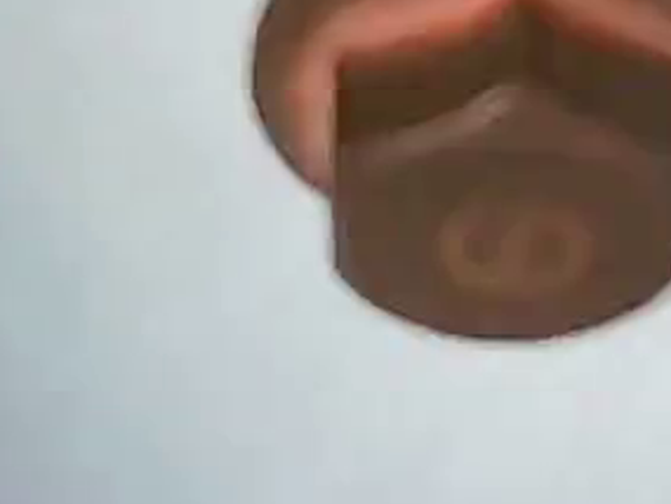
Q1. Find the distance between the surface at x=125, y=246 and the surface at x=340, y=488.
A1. 7.9 cm

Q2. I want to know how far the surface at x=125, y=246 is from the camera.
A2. 24.7 cm

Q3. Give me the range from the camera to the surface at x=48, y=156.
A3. 23.9 cm

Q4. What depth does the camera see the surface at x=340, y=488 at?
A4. 26.7 cm

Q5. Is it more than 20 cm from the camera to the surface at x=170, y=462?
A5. yes

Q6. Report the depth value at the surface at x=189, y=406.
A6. 25.9 cm

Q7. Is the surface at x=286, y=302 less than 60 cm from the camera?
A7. yes

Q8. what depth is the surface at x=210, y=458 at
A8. 26.4 cm

